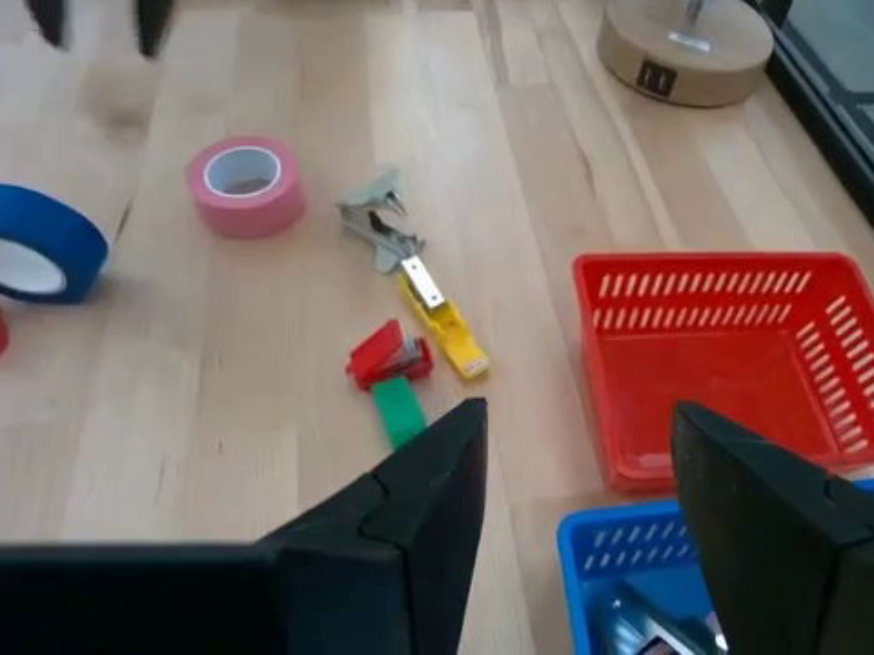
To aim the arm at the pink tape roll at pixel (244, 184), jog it 18.2 cm left and 1.1 cm up.
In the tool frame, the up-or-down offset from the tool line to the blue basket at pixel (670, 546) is 11.8 cm down.
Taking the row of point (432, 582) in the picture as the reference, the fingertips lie above it.
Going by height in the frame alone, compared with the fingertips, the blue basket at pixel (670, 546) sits lower.
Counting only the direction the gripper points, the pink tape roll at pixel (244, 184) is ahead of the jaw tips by 26.7 cm.
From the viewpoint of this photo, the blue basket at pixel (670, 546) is 24.7 cm away.
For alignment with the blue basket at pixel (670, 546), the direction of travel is right.
